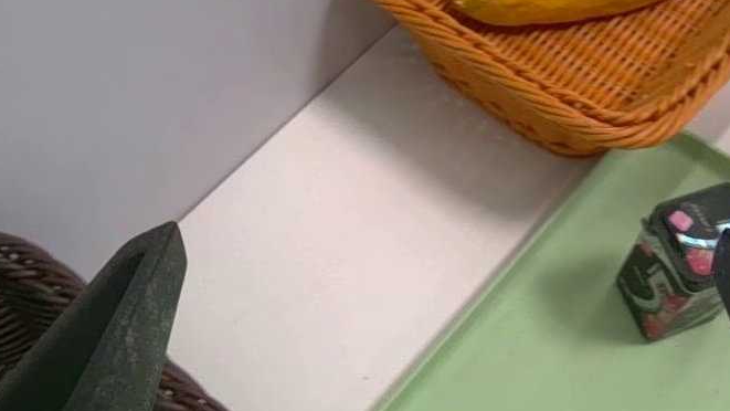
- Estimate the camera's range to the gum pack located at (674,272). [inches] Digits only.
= 11.9
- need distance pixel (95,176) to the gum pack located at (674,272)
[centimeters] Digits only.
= 27.4
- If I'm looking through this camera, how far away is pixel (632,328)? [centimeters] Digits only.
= 36.5
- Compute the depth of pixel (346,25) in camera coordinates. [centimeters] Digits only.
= 44.7
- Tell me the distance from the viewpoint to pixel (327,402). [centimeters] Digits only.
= 36.5
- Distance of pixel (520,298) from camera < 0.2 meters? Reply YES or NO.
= NO
